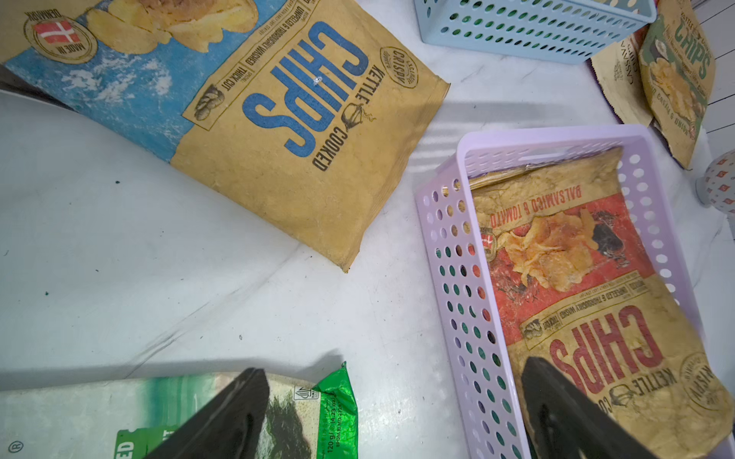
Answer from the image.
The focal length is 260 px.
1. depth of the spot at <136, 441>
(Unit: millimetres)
Roughly 153 mm
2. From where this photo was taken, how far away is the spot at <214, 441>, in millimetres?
Roughly 68 mm
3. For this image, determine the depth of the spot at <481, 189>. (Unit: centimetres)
Roughly 25.2 cm
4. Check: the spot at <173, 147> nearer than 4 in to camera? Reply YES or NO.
NO
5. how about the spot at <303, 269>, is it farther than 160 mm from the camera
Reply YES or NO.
YES
